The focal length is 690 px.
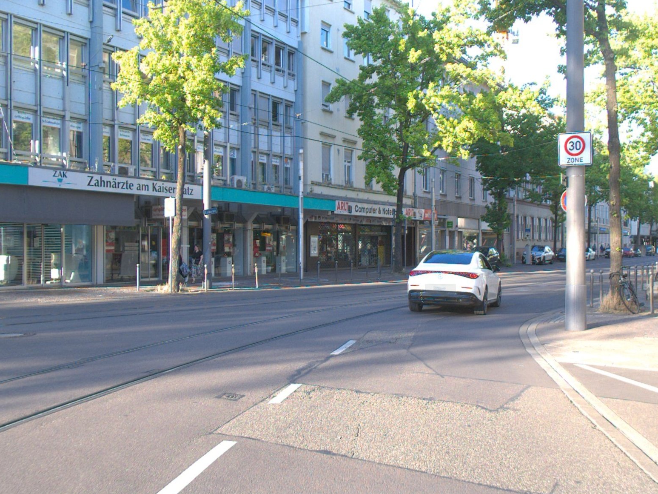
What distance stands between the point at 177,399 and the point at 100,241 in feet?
71.1

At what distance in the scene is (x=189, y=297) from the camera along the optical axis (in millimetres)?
22781

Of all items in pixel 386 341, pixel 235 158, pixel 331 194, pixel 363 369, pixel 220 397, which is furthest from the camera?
pixel 331 194

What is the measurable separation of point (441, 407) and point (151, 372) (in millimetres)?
3656

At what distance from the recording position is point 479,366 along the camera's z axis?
906cm

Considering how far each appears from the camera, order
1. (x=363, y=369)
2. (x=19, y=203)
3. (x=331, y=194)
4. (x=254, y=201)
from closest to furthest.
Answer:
(x=363, y=369) < (x=19, y=203) < (x=254, y=201) < (x=331, y=194)

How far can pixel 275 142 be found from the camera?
37992mm

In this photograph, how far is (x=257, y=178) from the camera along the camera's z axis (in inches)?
1430

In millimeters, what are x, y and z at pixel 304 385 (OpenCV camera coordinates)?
(-277, 1483, 7757)

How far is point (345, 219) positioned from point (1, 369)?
114 ft

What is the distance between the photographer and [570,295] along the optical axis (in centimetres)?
2237

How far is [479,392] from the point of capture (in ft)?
24.3

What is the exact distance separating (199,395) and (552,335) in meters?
7.43

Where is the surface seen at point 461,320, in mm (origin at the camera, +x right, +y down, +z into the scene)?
(2819, 1488, 14545)

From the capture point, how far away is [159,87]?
2421 centimetres

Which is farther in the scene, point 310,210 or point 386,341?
point 310,210

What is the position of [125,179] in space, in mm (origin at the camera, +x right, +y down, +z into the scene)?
(-7482, -2383, 25341)

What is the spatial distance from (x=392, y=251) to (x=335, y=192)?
4915 millimetres

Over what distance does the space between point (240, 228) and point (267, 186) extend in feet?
8.14

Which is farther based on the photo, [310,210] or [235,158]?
[310,210]

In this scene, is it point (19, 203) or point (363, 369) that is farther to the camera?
point (19, 203)

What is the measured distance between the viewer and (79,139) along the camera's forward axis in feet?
97.2

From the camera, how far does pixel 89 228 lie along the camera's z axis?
2719 cm
